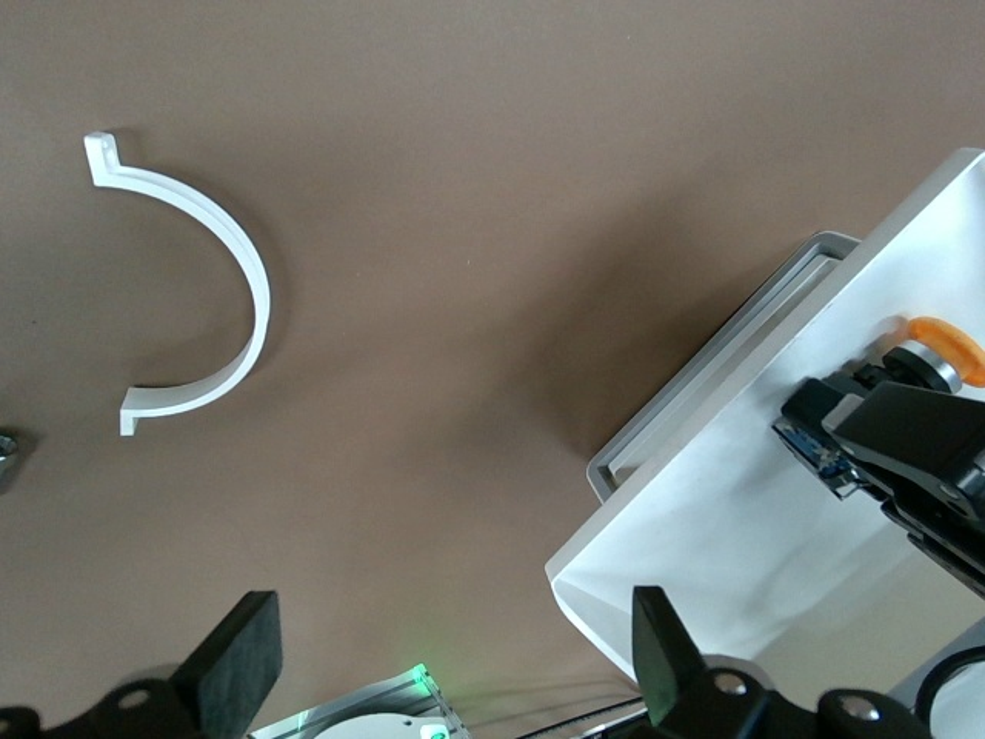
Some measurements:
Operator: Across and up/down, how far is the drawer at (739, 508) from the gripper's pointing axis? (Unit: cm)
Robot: right by 15.6, down by 3.4
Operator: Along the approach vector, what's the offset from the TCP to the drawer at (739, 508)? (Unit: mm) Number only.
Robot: 191
